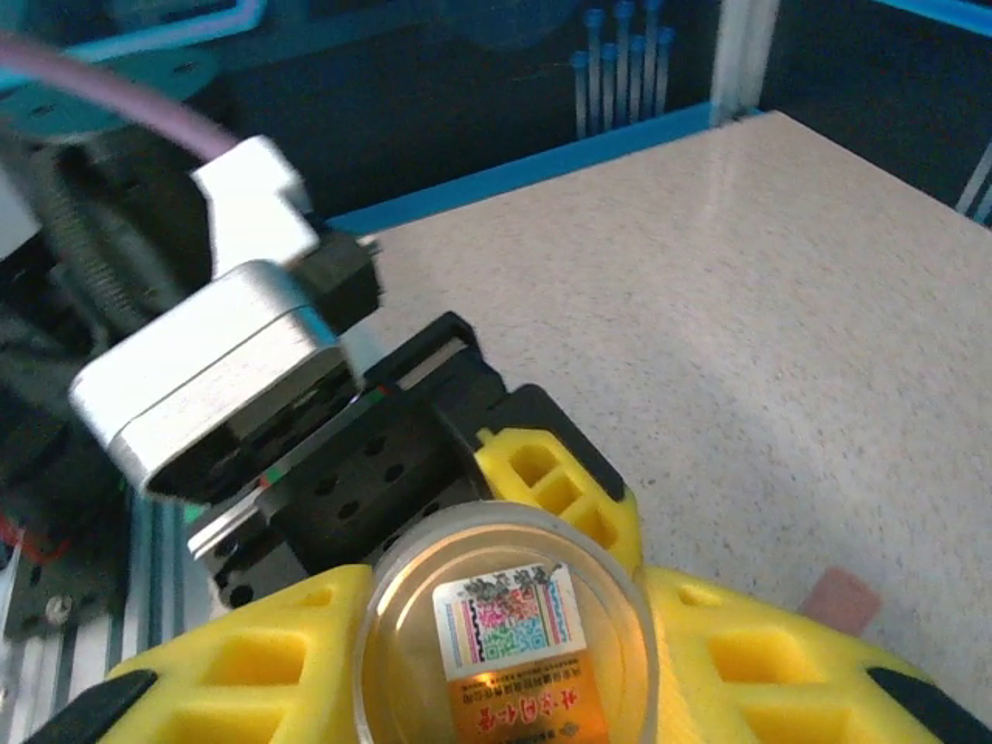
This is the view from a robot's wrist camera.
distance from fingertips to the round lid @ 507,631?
It measures 2 cm.
